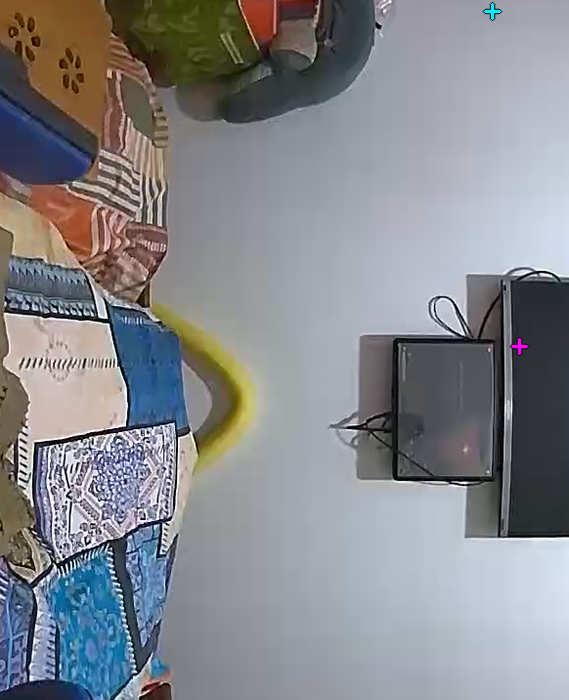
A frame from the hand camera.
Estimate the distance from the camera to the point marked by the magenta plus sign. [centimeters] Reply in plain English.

From the lens, the point marked by the magenta plus sign is about 159 centimetres away.

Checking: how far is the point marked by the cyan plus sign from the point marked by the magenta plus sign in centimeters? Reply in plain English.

The Euclidean distance from the point marked by the cyan plus sign to the point marked by the magenta plus sign measures 116 centimetres.

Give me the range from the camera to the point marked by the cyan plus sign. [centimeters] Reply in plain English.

Measured from the camera, the point marked by the cyan plus sign is 172 centimetres away.

